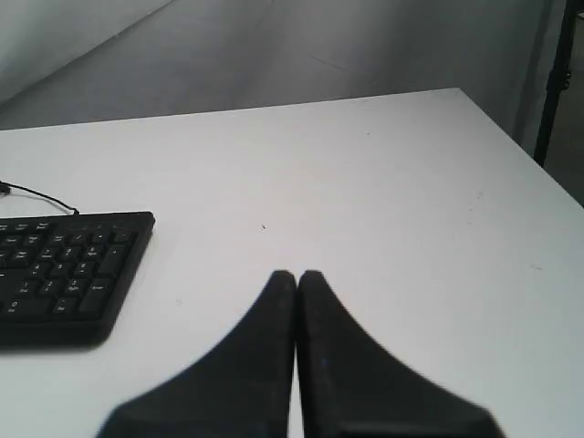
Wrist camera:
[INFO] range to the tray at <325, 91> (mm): No tray in this image
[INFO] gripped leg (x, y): Not found
